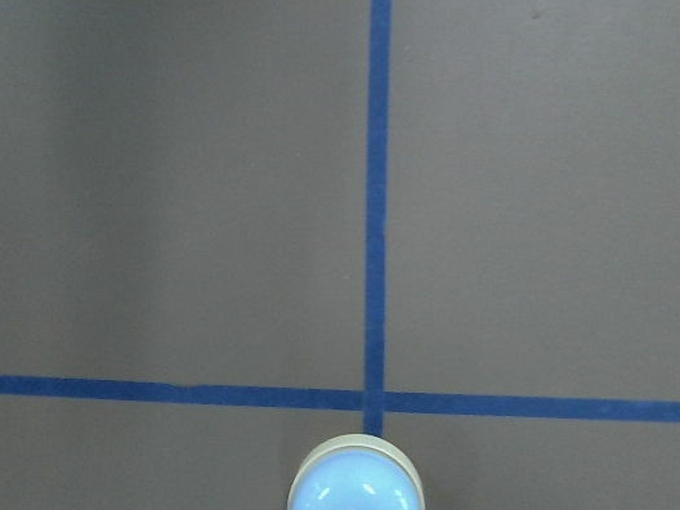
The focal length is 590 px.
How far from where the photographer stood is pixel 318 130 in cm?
29.0

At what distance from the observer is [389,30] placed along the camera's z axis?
0.29m

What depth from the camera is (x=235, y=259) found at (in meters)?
0.29

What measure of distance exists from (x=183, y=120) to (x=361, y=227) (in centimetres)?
10.4

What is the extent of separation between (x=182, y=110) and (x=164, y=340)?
11.6 cm

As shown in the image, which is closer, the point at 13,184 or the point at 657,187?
the point at 657,187

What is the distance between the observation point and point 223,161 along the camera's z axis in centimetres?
29.3

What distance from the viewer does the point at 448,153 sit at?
28.5 centimetres

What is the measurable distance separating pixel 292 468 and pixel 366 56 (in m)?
0.20

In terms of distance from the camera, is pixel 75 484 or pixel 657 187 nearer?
pixel 657 187

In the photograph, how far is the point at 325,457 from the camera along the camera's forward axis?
27.4 centimetres

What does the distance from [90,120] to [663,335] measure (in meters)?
0.30

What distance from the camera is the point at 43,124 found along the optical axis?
0.984 ft

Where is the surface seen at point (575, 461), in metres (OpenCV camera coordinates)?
(0.111, 0.097, 0.285)

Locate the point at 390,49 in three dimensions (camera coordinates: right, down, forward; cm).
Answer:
(2.5, -10.0, 28.6)

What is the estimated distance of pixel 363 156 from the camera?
28.8 centimetres

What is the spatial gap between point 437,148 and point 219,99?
0.361ft

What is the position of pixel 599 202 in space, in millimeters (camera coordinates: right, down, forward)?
(122, -25, 281)

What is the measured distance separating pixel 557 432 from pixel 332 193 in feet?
0.51

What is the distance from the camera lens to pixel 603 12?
0.915ft
